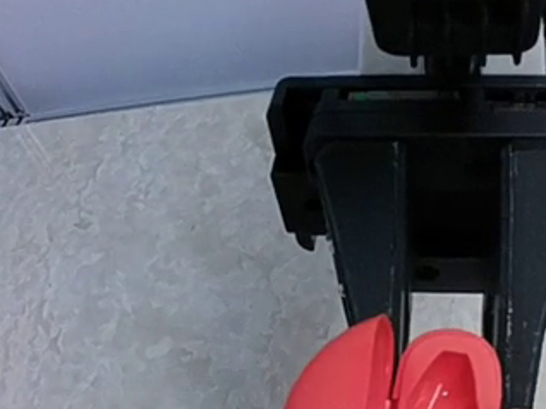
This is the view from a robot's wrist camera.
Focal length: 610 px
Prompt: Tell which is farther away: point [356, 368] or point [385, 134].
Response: Point [385, 134].

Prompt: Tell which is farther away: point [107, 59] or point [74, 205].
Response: Point [107, 59].

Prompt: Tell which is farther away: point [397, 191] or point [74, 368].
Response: Point [74, 368].

